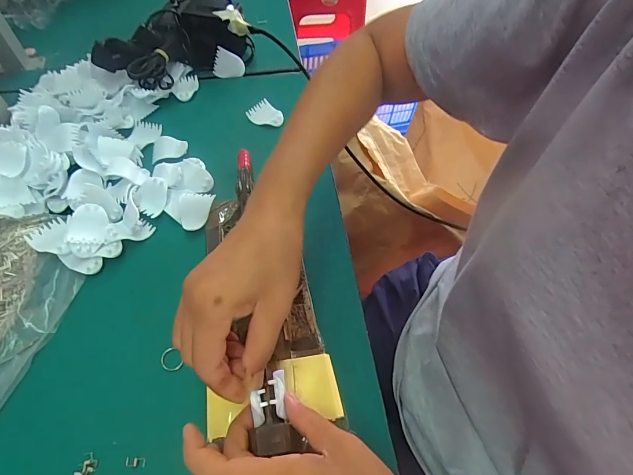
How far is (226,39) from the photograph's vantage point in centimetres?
50.2

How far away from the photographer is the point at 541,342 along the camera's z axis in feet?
0.78

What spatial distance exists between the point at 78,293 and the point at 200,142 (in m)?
0.23

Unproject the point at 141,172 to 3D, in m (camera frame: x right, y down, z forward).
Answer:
(-0.209, -0.077, 0.414)

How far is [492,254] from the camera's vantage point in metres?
0.27

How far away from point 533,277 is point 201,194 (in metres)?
0.32

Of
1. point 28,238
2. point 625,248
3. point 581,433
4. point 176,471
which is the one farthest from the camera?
point 28,238

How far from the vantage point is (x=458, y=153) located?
0.87 m

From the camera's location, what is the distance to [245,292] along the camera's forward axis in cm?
22.4

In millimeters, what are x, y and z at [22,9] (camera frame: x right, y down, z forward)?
(-511, -396, 589)

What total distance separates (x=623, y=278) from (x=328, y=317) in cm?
25.0

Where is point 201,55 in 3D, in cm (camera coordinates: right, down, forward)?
(-16.7, -26.2, 51.0)

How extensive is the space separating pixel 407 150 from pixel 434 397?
1.319 ft

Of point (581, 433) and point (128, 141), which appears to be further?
point (128, 141)

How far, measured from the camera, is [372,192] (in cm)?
60.8

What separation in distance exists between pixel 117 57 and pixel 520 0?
0.45m

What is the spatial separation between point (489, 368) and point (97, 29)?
3.075 feet

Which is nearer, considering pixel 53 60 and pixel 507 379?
pixel 507 379

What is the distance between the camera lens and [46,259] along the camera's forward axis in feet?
1.14

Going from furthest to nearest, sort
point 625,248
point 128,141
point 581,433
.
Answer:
point 128,141 → point 581,433 → point 625,248

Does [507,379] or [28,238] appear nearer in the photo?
[507,379]

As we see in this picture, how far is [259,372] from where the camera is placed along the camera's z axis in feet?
0.81

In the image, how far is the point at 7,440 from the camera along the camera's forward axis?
0.913ft
